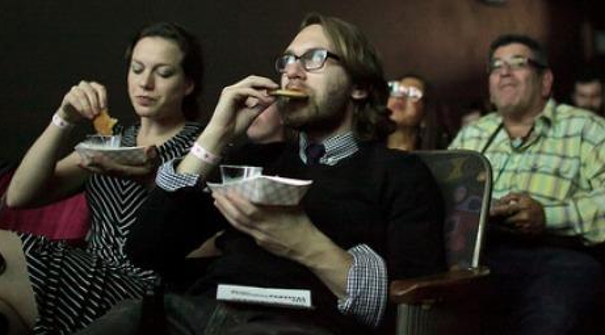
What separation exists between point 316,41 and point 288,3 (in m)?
0.67

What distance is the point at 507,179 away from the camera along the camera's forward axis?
231 cm

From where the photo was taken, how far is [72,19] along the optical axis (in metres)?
1.91

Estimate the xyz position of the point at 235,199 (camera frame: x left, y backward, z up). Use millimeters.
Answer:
(124, -1327, -58)

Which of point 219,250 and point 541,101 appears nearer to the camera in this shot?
point 219,250

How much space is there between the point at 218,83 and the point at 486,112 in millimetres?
2354

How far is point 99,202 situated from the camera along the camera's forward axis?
1.84m

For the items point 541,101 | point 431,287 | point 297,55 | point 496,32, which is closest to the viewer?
point 431,287

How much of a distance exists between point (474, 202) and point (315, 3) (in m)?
1.07

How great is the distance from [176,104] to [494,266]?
103 cm

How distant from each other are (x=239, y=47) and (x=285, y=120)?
56cm

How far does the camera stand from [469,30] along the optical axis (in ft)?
13.4

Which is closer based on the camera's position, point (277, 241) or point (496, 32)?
point (277, 241)

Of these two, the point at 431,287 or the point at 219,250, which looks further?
the point at 219,250

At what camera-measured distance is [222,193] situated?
1.35m

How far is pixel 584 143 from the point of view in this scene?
7.32ft

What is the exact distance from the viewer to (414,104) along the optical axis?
10.2 feet

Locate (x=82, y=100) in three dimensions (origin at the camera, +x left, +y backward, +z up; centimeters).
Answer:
(52, -171, 16)

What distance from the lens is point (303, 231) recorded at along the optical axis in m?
1.39

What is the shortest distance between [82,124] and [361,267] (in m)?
1.00

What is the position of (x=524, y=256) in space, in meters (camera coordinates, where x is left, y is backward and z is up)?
(-0.65, -2.08, -0.26)

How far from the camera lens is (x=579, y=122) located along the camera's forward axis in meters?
2.27

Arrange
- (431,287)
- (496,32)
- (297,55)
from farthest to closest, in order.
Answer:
1. (496,32)
2. (297,55)
3. (431,287)
